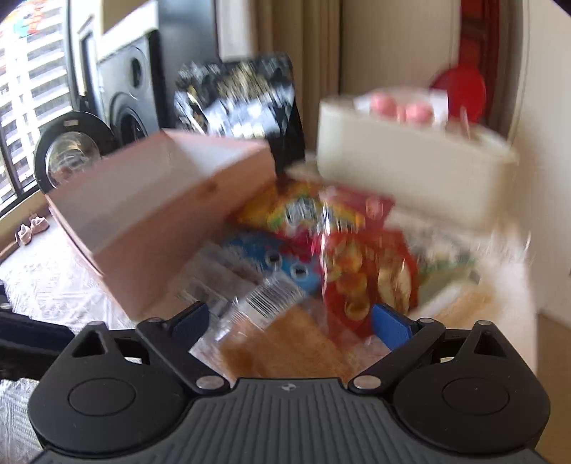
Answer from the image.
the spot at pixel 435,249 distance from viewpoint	19.9 centimeters
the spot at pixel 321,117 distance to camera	28.0 centimeters
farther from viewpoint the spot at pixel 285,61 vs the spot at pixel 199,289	The spot at pixel 285,61
